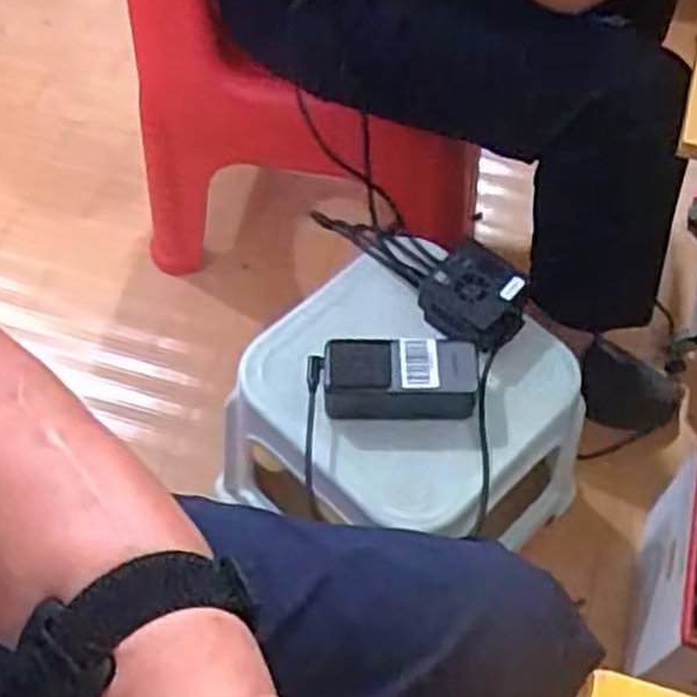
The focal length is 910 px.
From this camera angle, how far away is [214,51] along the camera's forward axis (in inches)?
40.45

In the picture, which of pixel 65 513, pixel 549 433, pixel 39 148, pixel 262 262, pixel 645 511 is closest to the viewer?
pixel 65 513

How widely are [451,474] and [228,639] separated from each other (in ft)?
1.701

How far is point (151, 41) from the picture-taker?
1104 millimetres

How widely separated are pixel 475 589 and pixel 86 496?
9.69 inches

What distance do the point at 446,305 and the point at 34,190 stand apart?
2.596ft

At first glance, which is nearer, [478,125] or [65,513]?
[65,513]

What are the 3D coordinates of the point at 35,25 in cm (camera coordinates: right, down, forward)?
(-52.2, -54.1, 158.4)

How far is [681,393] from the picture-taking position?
3.628ft

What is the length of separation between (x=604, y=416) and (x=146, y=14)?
72.2 centimetres

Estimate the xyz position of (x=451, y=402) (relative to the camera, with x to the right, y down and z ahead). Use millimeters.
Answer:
(94, 49, 805)

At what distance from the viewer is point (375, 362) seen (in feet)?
2.574

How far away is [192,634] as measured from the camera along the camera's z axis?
0.886 ft

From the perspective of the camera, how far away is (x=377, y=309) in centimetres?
86.9

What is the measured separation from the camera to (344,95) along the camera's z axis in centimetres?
96.0

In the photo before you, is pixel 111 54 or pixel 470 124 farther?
pixel 111 54

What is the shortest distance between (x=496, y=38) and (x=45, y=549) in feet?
2.249

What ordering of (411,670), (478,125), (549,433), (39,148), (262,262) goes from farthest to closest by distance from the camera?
(39,148)
(262,262)
(478,125)
(549,433)
(411,670)

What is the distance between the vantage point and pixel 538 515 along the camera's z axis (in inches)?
35.98

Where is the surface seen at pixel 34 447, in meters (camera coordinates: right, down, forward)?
(-0.105, 0.034, 0.311)

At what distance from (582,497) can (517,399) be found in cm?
27.9

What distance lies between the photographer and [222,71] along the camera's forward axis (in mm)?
1032

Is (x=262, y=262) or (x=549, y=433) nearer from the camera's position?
(x=549, y=433)
